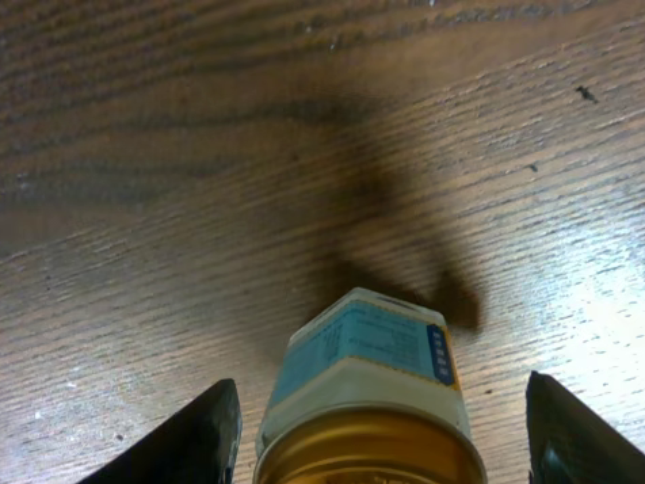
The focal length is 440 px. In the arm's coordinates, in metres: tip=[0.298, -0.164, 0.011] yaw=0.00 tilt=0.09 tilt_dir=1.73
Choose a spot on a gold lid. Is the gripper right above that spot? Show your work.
Gold lid: at (362, 446)
Going straight down, the gripper lands at: (366, 348)
Offset right in the picture ≈ 0.000 m
Offset up in the picture ≈ 0.013 m, ignoring height (the point only appears below the landing spot because of the viewpoint)
Picture right, in the arm's axes = (cos(yaw), sin(yaw)) = (cos(0.00), sin(0.00)) = (1.000, 0.000)
Picture up, in the arm's axes = (-sin(yaw), cos(yaw)) = (0.000, 1.000)
Move = offset right · picture right + offset up · picture up = 0.000 · (1.000, 0.000) + 0.013 · (0.000, 1.000) = (0.000, 0.013) m
New position = tip + move = (0.298, -0.164) + (0.000, 0.013) = (0.298, -0.151) m
Length of the move = √(0.000² + 0.013²) = 0.013 m
Lined up (within 0.02 m)? 0.013 < 0.02, so yes
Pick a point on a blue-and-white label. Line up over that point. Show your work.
Blue-and-white label: at (367, 332)
Going straight down, the gripper lands at: (366, 348)
Offset right in the picture ≈ 0.000 m
Offset up in the picture ≈ 0.018 m
Picture right, in the arm's axes = (cos(yaw), sin(yaw)) = (cos(0.00), sin(0.00)) = (1.000, 0.000)
Picture up, in the arm's axes = (-sin(yaw), cos(yaw)) = (0.000, 1.000)
Move = offset right · picture right + offset up · picture up = 0.000 · (1.000, 0.000) + 0.018 · (0.000, 1.000) = (0.000, 0.018) m
New position = tip + move = (0.298, -0.164) + (0.000, 0.018) = (0.298, -0.146) m
Length of the move = √(0.000² + 0.018²) = 0.018 m
Lined up before moving (within 0.02 m)? 0.018 < 0.02, so yes
